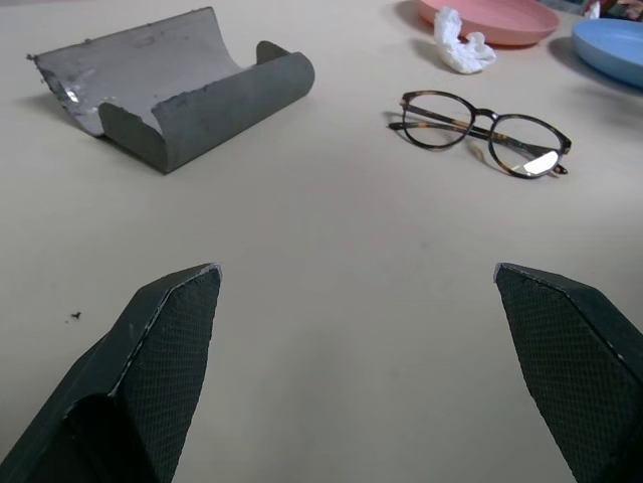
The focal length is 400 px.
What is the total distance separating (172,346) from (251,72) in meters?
0.231

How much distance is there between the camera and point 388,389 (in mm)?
146

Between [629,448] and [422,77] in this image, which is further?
[422,77]

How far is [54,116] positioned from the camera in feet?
0.856

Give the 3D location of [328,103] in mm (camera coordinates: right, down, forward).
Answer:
(5, -110, 316)

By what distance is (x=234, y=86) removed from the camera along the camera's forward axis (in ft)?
0.817

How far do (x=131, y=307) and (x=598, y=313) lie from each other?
3.22 inches

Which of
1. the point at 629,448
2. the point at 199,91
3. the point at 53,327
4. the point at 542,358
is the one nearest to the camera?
the point at 629,448

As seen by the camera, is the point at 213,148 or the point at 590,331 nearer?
the point at 590,331

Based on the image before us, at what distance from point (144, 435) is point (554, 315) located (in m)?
0.076

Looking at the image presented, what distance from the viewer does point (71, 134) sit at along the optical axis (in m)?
0.249

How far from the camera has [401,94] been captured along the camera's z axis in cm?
33.8

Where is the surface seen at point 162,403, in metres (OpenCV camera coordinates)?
(-0.027, 0.027, 0.067)

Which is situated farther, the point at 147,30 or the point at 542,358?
the point at 147,30

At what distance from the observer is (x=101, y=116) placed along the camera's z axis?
9.26 inches

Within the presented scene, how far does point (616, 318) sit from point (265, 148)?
0.226 m

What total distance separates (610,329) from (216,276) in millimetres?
82

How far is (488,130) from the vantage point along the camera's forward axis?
12.26 inches

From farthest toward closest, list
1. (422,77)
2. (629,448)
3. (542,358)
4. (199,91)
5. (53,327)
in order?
1. (422,77)
2. (199,91)
3. (53,327)
4. (542,358)
5. (629,448)

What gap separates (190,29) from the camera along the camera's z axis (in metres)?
0.315

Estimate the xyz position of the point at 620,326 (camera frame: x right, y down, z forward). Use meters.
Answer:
(0.049, 0.014, 0.065)

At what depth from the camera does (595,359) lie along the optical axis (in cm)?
6.4

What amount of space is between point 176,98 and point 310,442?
183 mm
